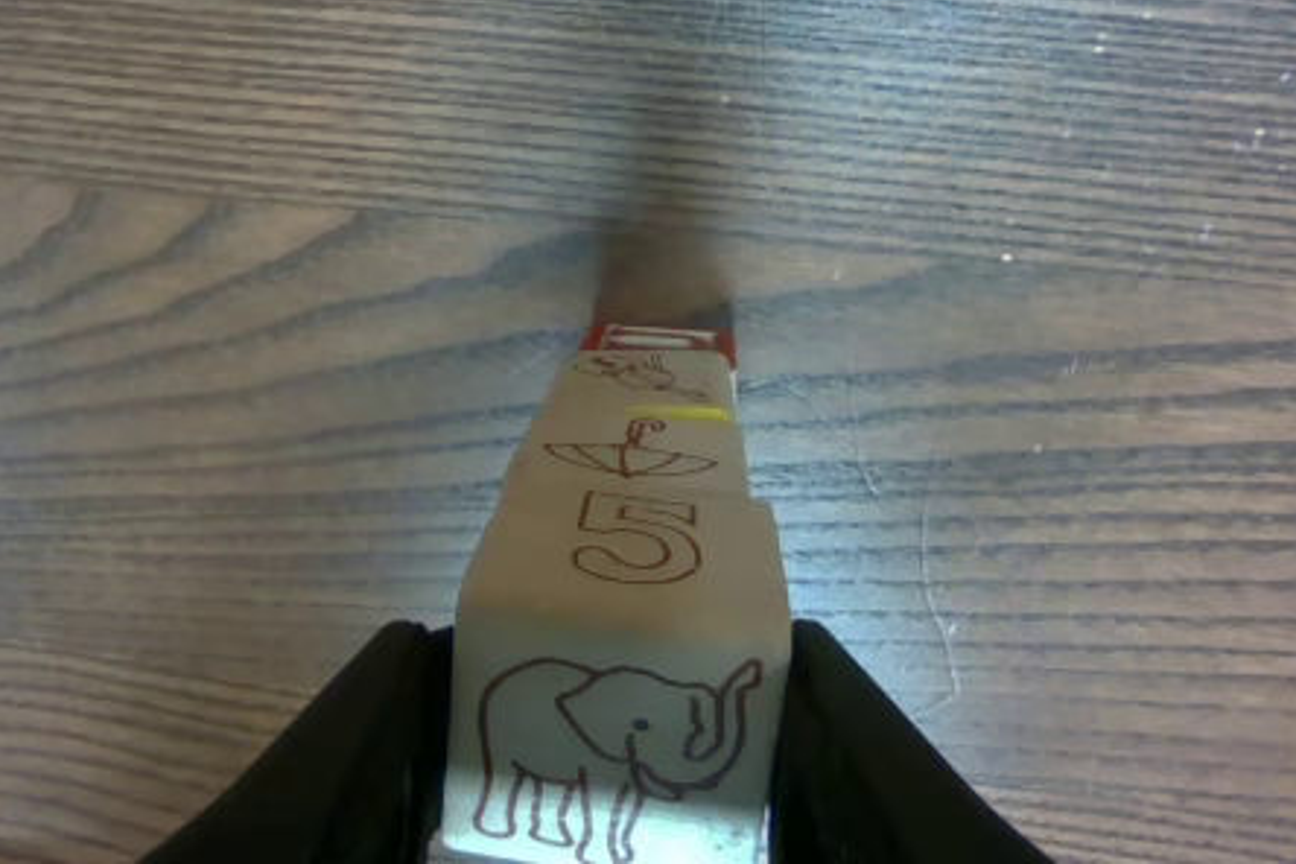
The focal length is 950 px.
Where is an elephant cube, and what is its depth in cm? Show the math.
Location: (608, 734)
Endpoints: (457, 661), (780, 684)
Size in the image = √((780 - 457)² + (684 - 661)²) = 324 px
True size ≈ 2.9 cm
Distance = focal length × true size / size in the image = 950 × 2.9 / 324 = 8.5 cm
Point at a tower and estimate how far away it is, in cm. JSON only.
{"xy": [631, 515], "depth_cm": 10.6}
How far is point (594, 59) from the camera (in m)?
0.187
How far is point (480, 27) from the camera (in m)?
0.188
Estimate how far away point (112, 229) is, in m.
0.209
